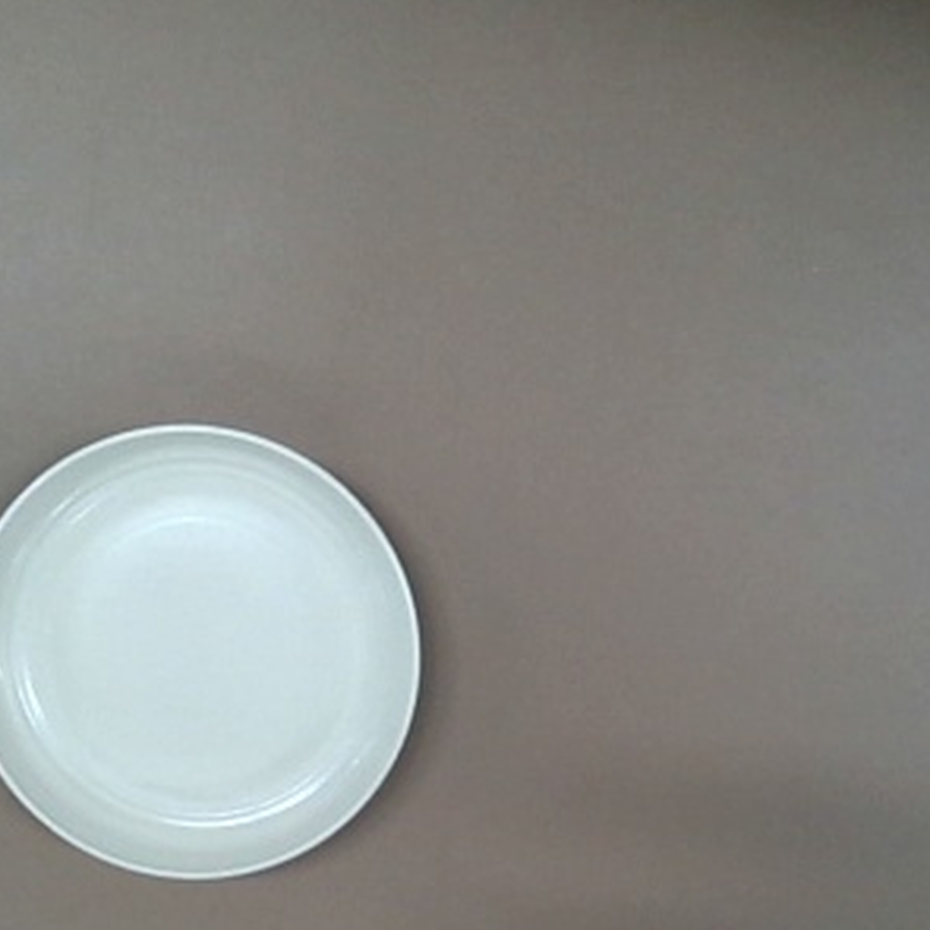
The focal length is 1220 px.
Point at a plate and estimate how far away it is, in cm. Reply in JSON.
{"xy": [190, 625], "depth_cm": 54.4}
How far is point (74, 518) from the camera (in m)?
0.53
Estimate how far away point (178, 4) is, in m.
0.51
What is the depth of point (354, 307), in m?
0.53
